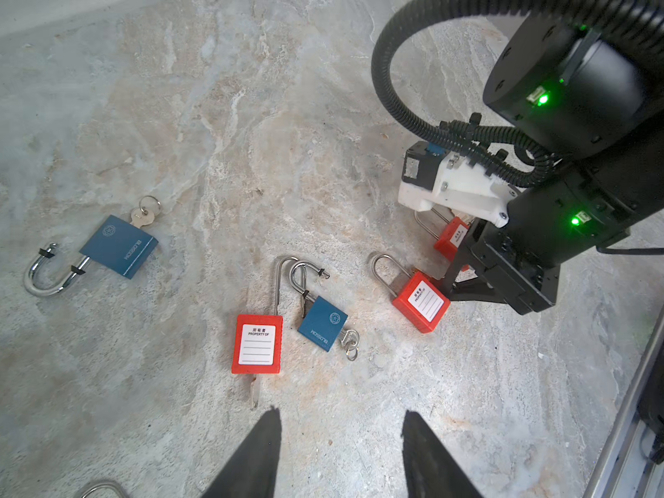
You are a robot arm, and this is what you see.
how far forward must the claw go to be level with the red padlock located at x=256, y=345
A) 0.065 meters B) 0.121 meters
B
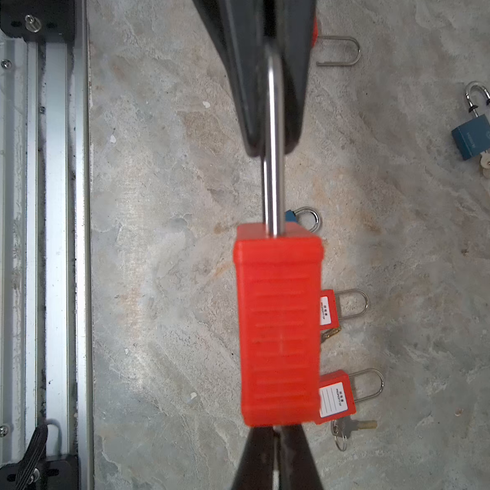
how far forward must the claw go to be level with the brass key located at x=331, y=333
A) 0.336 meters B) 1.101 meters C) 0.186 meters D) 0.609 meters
C
